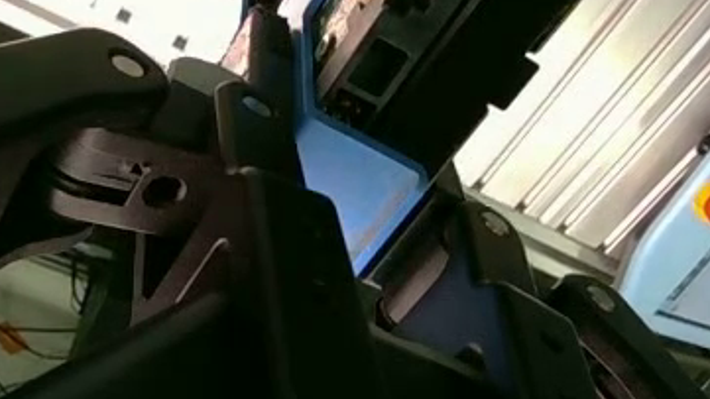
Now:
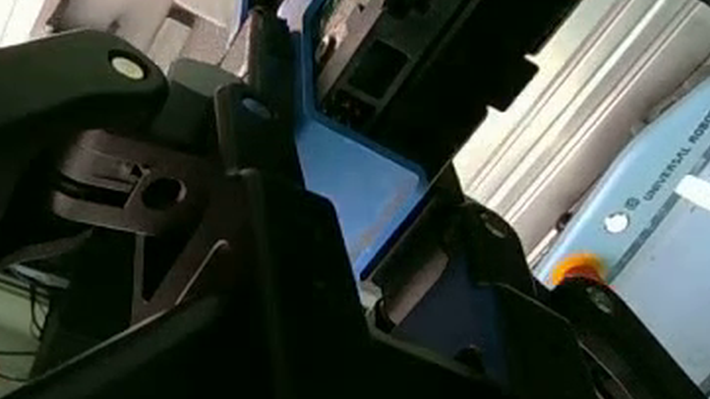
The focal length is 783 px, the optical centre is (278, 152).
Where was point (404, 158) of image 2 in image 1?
moved
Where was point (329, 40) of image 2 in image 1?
moved
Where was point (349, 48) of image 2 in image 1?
moved
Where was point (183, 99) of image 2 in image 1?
on the gripper
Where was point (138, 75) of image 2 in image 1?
on the gripper
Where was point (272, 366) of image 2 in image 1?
on the gripper
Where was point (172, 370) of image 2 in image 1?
on the gripper
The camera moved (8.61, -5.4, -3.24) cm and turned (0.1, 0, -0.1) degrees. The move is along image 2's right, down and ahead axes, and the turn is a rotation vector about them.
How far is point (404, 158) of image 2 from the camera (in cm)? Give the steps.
Match in image 1: it moved, so can't triangulate
Estimated depth ≈ 13.8 cm
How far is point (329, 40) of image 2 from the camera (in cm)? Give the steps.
Match in image 1: it moved, so can't triangulate
Estimated depth ≈ 14.7 cm
